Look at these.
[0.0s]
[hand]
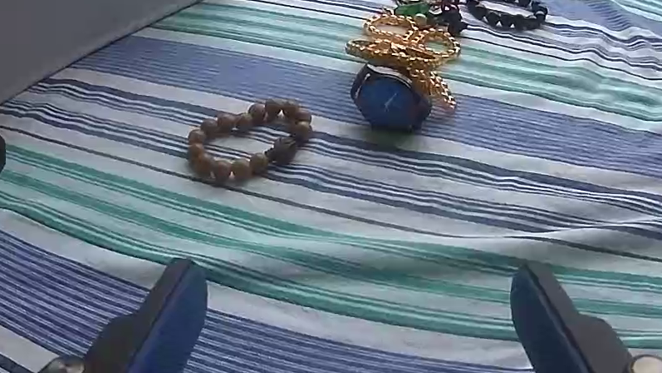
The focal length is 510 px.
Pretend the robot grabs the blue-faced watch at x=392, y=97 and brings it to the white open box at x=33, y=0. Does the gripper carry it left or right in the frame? Left.
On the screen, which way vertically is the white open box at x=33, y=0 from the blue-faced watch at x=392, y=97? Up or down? Up.
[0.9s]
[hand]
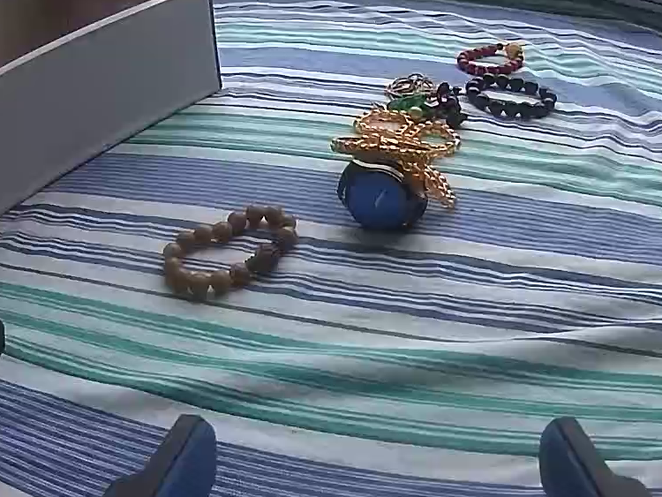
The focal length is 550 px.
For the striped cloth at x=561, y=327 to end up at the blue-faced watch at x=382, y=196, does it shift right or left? Left.
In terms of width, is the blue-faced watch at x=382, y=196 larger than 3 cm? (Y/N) Y.
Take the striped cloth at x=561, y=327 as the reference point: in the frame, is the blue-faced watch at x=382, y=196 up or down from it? Up.
